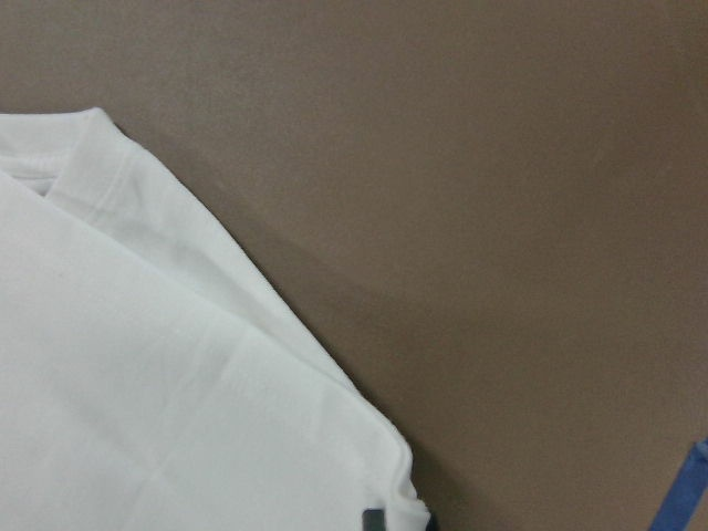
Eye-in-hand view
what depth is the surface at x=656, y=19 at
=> 0.20 meters
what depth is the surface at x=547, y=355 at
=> 0.19 meters
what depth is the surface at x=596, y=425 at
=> 0.18 meters
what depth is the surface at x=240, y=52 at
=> 0.21 meters
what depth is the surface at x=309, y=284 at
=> 0.20 meters
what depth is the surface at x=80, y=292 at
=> 0.21 meters
